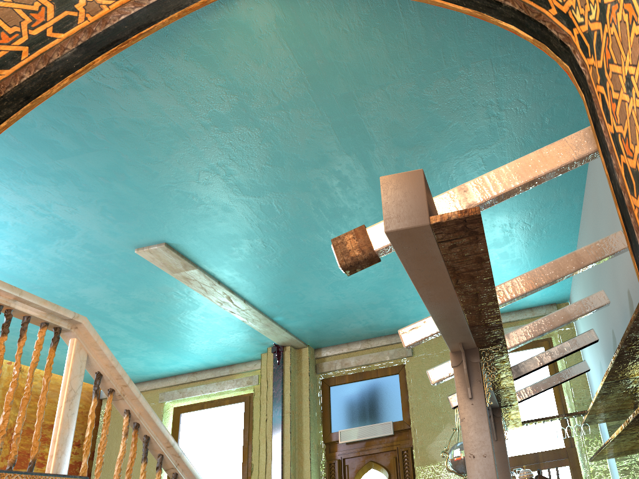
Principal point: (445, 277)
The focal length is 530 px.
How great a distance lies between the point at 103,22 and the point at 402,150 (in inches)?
95.1

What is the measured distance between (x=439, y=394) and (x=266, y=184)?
16.2 ft

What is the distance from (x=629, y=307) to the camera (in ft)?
15.8

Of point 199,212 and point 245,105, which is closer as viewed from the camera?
point 245,105

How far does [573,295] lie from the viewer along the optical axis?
27.2 ft

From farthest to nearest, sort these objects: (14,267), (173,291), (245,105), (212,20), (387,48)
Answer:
(173,291), (14,267), (245,105), (387,48), (212,20)

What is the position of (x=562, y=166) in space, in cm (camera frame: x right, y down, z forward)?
(52, -51, 245)

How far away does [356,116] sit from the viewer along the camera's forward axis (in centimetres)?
436

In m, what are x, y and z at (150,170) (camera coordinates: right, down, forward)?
(-2.58, -0.93, 4.60)

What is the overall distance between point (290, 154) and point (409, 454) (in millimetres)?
5574

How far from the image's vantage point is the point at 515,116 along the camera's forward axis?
15.2 ft

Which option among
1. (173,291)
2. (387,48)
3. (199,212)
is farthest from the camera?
(173,291)

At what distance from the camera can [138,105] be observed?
3946mm

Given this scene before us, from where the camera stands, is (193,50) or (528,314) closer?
(193,50)

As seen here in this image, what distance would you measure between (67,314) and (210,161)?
64.2 inches

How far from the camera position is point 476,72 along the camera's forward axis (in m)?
4.11

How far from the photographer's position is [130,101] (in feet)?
12.8

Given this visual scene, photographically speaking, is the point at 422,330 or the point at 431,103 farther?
the point at 431,103

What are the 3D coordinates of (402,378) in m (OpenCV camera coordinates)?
(-0.74, 1.72, 9.05)

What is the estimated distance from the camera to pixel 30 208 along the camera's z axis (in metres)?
4.83

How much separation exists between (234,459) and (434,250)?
8.28m

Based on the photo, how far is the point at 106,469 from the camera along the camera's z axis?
9.14 metres

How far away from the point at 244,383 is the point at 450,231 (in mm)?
8316
